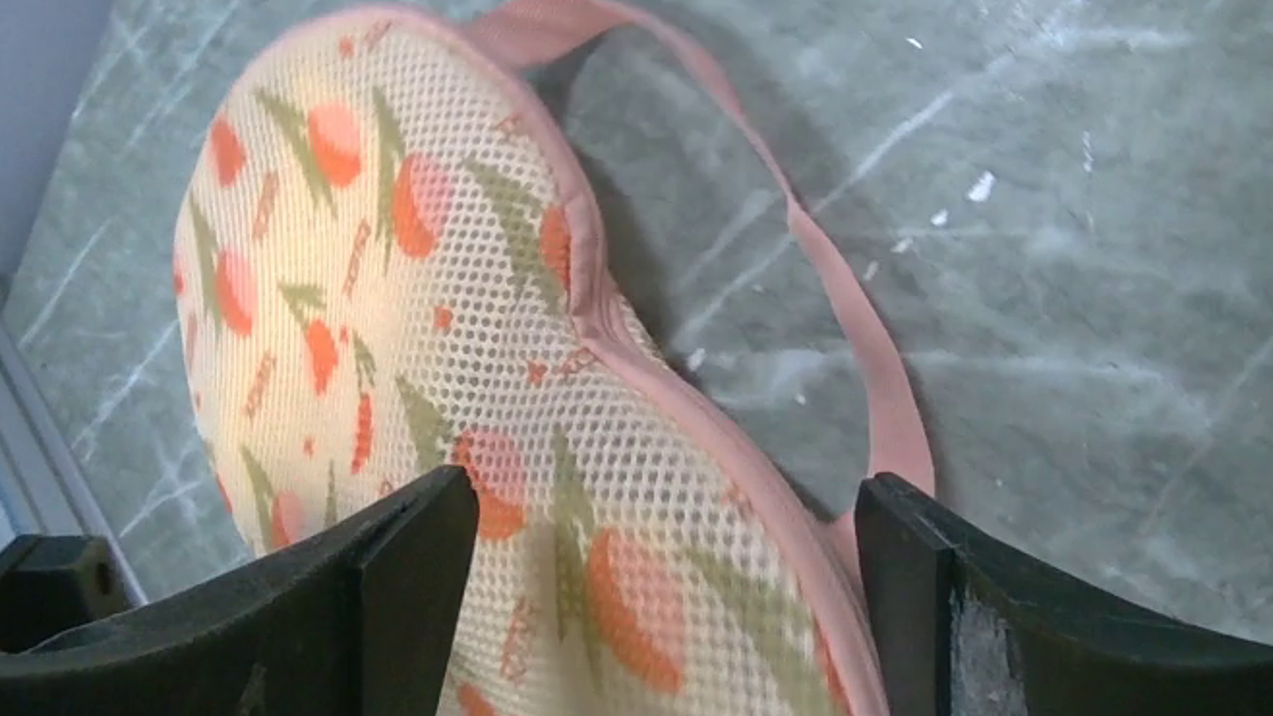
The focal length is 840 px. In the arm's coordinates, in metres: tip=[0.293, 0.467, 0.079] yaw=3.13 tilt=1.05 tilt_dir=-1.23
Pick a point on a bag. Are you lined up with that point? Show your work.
Bag: pixel (424, 312)
Going straight down, the gripper lands at: (697, 488)
Offset right in the picture: about -0.075 m
Offset up in the picture: about 0.040 m
Picture right, in the arm's axes = (cos(yaw), sin(yaw)) = (cos(3.13), sin(3.13)) = (-1.000, 0.012)
Picture up, in the arm's axes = (-sin(yaw), cos(yaw)) = (-0.012, -1.000)
Move = offset right * picture right + offset up * picture up = -0.075 * (-1.000, 0.012) + 0.040 * (-0.012, -1.000) = (0.075, -0.041) m
Goal = tip + move = (0.293, 0.467) + (0.075, -0.041) = (0.368, 0.426) m
Distance to move = sqrt(0.075^2 + (-0.041)^2) = 0.085 m
Lined up (within 0.02 m)? 0.085 >= 0.02, so no
